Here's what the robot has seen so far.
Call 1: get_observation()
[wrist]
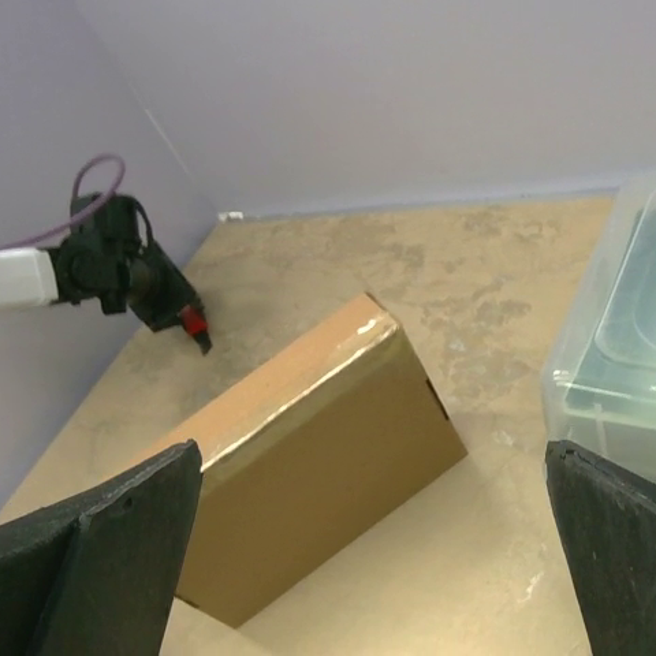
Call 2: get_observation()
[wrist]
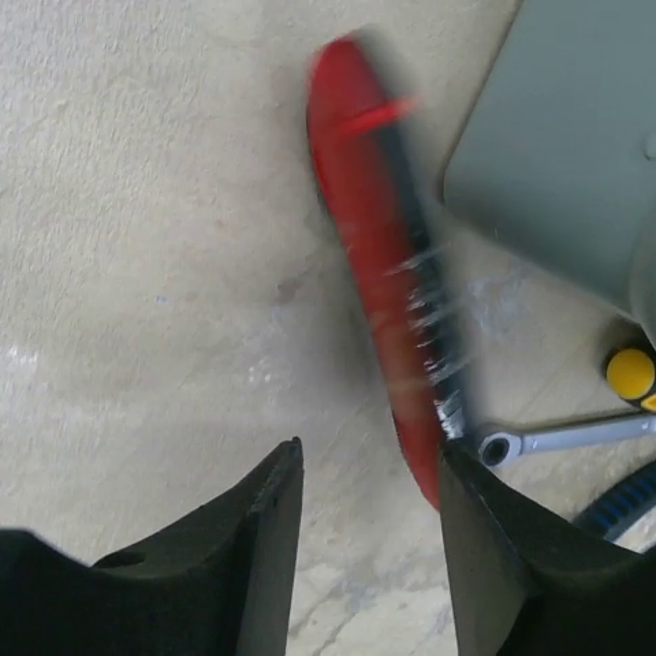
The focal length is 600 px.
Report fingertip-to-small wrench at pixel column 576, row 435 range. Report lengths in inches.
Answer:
Estimated at 5.8 inches.
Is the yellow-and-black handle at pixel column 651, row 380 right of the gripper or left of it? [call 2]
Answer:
Hmm, right.
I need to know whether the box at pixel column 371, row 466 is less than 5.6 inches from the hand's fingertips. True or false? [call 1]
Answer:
False
